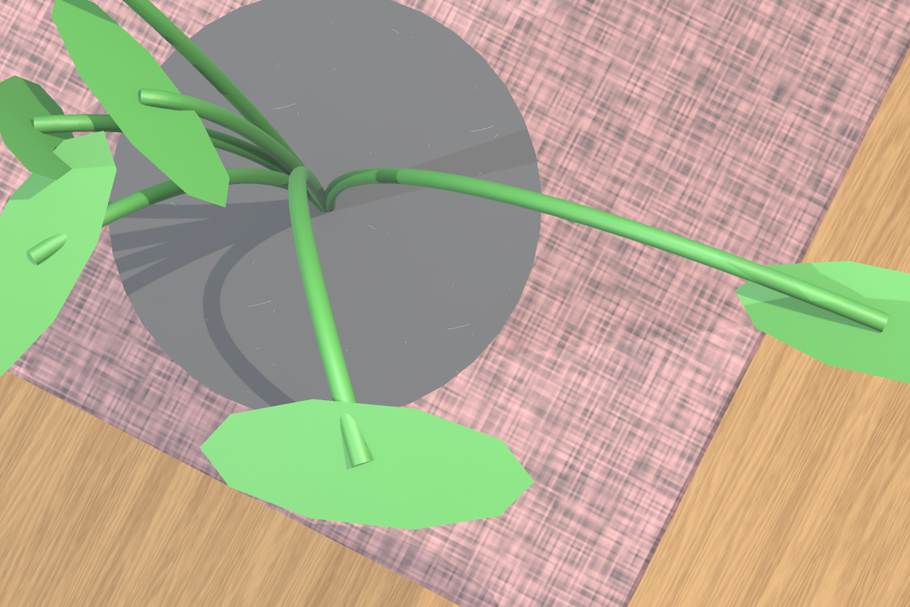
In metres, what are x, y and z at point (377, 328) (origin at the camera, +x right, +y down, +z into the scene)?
(-0.024, 0.008, 0.677)

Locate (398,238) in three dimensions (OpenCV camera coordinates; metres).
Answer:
(-0.017, -0.020, 0.679)

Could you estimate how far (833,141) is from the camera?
31.56 inches

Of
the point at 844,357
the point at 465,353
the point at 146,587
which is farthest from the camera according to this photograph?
the point at 146,587

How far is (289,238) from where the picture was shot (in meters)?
0.679

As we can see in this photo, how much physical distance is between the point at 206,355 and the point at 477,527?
0.509ft

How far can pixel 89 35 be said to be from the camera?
500 mm

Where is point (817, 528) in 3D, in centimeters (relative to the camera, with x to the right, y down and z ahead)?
(22.7, 14.1, 139.6)

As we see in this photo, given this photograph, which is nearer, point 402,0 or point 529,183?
point 529,183

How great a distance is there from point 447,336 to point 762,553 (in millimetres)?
758

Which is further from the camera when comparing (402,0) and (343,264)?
(402,0)

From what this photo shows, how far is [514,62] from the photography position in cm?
80.4

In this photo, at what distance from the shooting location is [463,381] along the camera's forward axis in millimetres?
795

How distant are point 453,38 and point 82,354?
200 millimetres

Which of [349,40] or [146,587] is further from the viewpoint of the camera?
[146,587]

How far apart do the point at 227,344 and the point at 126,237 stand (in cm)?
4.5

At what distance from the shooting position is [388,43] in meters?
0.684

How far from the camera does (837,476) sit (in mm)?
1399

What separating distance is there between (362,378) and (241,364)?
0.037 metres

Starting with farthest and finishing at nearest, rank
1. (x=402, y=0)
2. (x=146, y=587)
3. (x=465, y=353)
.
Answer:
(x=146, y=587)
(x=402, y=0)
(x=465, y=353)

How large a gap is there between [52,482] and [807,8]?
0.739 m

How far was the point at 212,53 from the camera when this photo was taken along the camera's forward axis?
684mm

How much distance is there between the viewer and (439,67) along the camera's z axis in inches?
26.90
